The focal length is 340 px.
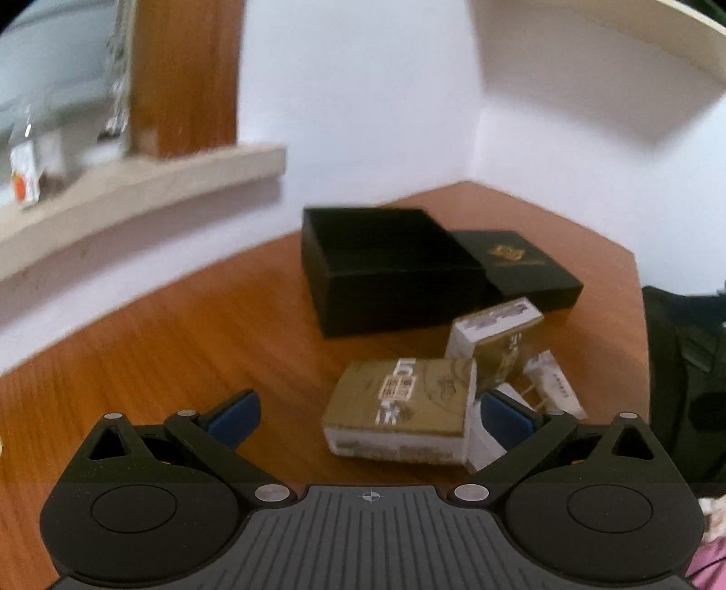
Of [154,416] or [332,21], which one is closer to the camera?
[154,416]

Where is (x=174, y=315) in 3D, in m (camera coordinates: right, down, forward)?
(-0.162, 0.006, 0.249)

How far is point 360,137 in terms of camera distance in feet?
1.31

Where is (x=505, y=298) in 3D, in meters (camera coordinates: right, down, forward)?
(0.117, -0.009, 0.278)

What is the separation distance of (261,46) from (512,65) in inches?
22.75

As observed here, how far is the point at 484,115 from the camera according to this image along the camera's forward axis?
25.07 inches

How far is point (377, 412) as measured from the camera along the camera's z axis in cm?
16.5

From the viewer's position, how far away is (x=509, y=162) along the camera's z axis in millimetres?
657

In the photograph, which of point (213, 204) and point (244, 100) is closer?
point (244, 100)

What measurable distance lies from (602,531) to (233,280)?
12.41 inches

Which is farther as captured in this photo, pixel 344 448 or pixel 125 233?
pixel 125 233

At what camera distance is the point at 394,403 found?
0.548 ft

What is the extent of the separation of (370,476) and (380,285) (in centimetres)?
12.3

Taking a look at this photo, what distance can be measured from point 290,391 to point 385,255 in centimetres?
19.6

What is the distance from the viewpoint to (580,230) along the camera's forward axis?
57.9 cm

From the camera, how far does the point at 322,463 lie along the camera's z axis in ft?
0.57

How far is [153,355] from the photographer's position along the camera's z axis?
21.2 centimetres

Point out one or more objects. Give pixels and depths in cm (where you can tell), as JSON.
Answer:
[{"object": "dark bag", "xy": [685, 386]}, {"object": "gold pack", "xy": [399, 411], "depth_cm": 16.2}]
